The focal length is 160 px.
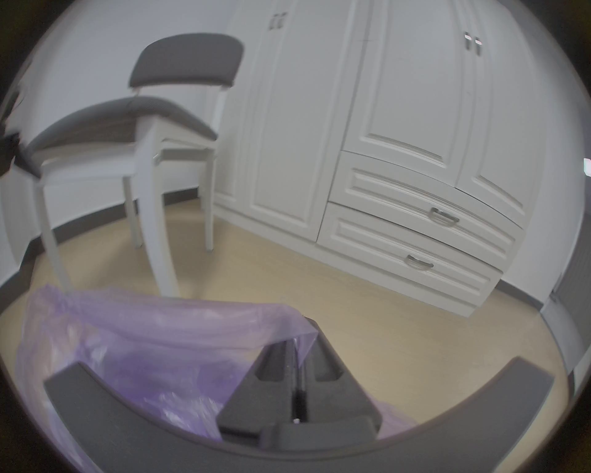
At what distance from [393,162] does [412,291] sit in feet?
1.638

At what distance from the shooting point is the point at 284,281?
0.542 m

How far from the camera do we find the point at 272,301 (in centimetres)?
45.4

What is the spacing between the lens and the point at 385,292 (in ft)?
1.861

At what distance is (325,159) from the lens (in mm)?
523

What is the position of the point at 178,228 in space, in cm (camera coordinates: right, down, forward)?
(-59.1, -4.7, 69.2)

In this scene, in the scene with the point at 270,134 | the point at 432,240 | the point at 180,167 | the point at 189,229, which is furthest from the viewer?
the point at 180,167

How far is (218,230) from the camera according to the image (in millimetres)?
755

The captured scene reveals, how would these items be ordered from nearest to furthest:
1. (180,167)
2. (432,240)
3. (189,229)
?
(432,240)
(189,229)
(180,167)

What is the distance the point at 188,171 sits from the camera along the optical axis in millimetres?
956

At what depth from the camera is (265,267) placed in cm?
58.5

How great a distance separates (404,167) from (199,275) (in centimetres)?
74.4

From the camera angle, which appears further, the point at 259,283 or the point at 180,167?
the point at 180,167

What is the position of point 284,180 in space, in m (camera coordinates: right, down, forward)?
(-0.042, -0.228, 0.620)

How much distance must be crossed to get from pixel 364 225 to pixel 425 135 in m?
0.365

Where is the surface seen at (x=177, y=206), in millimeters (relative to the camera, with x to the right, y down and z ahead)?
(-807, -212, 925)

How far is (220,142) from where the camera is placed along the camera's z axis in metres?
0.693

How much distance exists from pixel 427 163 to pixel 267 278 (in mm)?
647

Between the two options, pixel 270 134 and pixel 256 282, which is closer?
pixel 256 282

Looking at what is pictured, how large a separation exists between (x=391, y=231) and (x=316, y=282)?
0.323m

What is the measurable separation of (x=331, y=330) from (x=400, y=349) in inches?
8.36

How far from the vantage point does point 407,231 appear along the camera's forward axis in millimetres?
477
